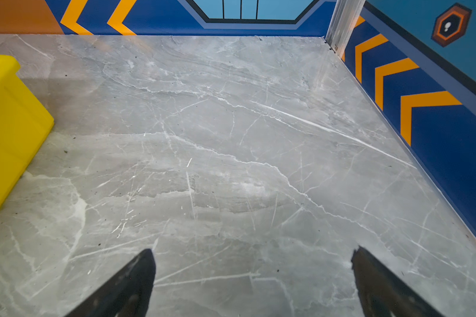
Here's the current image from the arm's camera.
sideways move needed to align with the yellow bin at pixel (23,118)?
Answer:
23.3 centimeters left
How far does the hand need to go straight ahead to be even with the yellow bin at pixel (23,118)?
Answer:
13.4 centimeters
